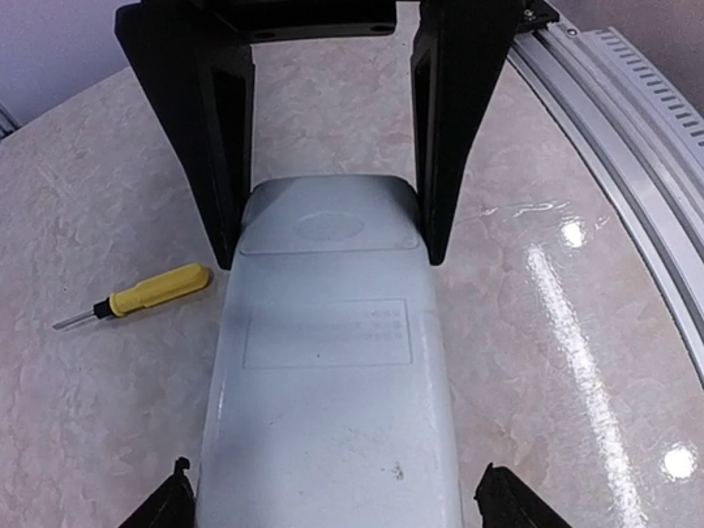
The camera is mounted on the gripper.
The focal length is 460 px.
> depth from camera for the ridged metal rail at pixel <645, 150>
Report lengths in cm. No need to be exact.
29
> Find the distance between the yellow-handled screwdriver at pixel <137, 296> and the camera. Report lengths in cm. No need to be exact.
31
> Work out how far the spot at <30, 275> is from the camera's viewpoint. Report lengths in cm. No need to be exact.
38
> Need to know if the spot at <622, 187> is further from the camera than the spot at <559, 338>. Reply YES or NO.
YES
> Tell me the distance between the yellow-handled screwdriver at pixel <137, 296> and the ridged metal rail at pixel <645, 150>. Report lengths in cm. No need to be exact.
39
